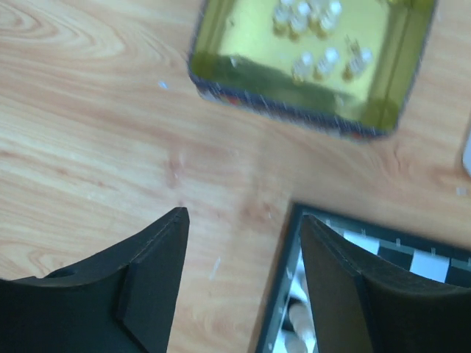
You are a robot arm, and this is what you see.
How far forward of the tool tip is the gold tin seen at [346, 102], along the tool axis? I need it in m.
0.162 meters.
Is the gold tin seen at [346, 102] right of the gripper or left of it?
Right.
